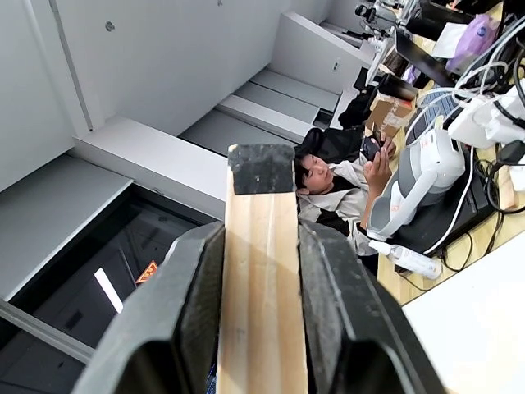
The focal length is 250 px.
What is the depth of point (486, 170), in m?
0.473
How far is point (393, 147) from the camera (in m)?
1.049
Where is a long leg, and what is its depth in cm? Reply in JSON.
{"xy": [262, 327], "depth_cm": 7.8}
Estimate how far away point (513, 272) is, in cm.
34.0
